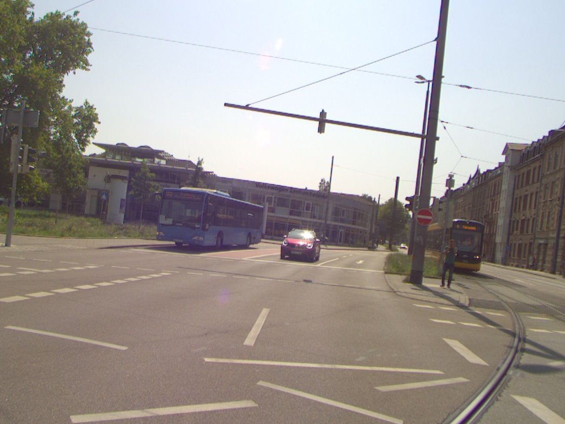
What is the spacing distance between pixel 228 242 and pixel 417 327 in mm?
19165

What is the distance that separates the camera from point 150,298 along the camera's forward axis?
8.33 m

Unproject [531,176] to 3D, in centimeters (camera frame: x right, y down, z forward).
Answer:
(3380, -462, 7258)

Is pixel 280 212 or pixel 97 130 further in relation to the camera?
pixel 280 212

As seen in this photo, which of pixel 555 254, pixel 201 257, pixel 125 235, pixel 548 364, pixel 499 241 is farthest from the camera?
pixel 499 241

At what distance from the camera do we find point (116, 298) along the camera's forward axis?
26.3ft

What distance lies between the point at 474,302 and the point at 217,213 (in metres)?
13.4

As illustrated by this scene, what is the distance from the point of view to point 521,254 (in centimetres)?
7285

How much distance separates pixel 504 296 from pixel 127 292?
50.4ft

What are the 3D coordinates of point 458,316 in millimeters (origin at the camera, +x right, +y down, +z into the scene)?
(3930, 2276, 11641)

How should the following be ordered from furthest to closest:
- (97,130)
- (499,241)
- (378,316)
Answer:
(499,241) > (97,130) > (378,316)

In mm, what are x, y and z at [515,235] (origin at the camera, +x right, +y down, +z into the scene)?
(33640, 3399, 76727)

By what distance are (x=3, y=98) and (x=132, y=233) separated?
16.3m

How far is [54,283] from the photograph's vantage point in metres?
8.74

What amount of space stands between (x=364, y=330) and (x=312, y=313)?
120cm

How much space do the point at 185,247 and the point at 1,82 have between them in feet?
65.8

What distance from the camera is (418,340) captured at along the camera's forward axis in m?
8.12

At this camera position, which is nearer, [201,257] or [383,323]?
[383,323]

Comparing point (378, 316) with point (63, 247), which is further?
point (63, 247)

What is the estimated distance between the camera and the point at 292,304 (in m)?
9.80

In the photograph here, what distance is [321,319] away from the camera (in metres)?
8.57

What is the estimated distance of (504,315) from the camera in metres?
13.2

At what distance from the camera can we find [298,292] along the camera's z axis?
39.9 ft
